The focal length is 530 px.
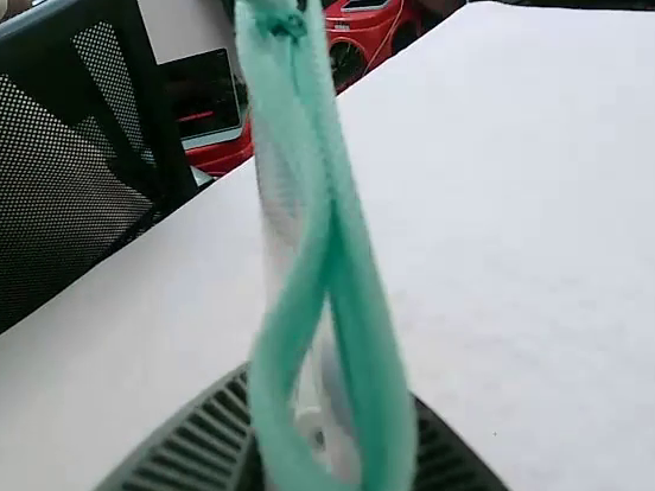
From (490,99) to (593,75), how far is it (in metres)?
0.090

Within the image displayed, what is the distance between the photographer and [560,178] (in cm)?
38.8

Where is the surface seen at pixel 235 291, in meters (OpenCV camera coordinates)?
(-0.067, 0.033, 0.387)

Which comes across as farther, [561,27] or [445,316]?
[561,27]

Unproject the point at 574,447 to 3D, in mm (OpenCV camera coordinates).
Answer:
(115, 94, 248)

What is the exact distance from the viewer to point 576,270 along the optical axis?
1.064ft

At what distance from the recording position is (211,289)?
396 mm

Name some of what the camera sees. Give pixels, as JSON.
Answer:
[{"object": "pouch", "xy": [325, 269]}]

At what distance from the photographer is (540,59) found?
0.518 m

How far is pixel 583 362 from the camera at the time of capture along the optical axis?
0.280m

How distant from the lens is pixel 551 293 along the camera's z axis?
0.316 metres

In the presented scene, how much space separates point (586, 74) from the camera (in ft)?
1.576

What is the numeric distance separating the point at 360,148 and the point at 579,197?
7.44 inches

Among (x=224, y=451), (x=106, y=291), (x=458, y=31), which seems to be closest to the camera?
(x=224, y=451)

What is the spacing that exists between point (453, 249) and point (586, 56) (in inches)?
10.84

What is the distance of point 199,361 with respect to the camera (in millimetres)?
348

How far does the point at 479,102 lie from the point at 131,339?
355 mm

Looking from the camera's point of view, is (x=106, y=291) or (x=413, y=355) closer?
(x=413, y=355)
